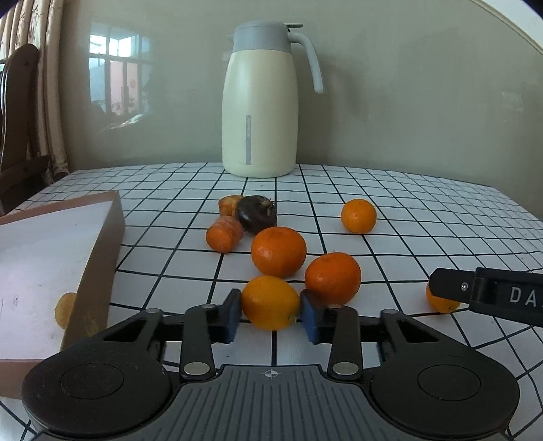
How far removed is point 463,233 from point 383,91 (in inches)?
13.77

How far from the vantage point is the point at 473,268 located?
205 mm

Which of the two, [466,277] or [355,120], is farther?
[355,120]

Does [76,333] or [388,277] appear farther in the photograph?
[388,277]

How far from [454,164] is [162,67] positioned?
73.0 cm

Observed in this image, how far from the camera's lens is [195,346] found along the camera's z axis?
0.07 m

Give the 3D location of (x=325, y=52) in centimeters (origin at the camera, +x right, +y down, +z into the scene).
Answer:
(11.1, -37.0, 41.1)

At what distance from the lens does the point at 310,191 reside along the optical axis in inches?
14.29

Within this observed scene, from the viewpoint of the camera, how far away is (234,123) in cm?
36.9

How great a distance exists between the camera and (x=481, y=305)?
0.284 ft

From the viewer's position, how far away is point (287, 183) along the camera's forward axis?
1.298ft

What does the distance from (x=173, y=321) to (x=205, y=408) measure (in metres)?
0.05

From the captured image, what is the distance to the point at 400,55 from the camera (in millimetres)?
395

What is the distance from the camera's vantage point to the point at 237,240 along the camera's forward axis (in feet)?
0.74

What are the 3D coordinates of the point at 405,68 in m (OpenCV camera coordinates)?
(0.292, -0.364, 0.409)

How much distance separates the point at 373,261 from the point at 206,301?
5.87 inches

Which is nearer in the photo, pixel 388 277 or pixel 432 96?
pixel 388 277

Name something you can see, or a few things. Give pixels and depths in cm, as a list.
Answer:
- orange (333, 277): 15.7 cm
- yellow-orange citrus (269, 302): 13.0 cm
